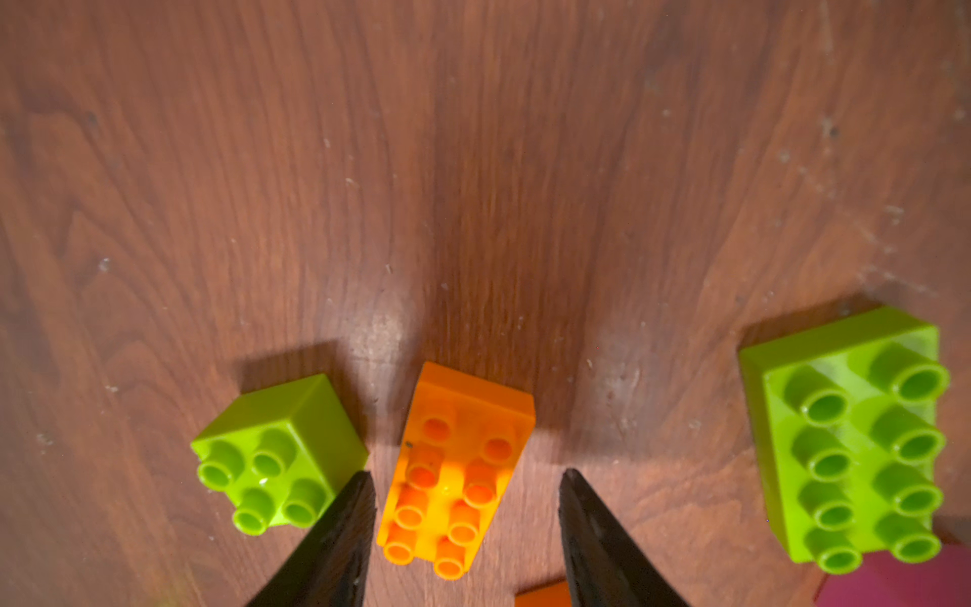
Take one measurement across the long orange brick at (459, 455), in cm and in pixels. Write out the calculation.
Actual size ≈ 5.6 cm
Edges: (426, 560), (484, 379)
Size in the image = √((484 - 426)² + (560 - 379)²) = 190 px
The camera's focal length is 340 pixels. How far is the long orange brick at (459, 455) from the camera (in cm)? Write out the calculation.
Distance = focal length · actual size / size in the image = 340 · 5.6 / 190 = 10.0 cm
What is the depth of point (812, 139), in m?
0.07
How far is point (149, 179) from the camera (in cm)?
8.6
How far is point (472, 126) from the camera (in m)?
0.07
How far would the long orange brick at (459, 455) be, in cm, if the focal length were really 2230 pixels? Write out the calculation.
Distance = focal length · actual size / size in the image = 2230 · 5.6 / 190 = 65.7 cm
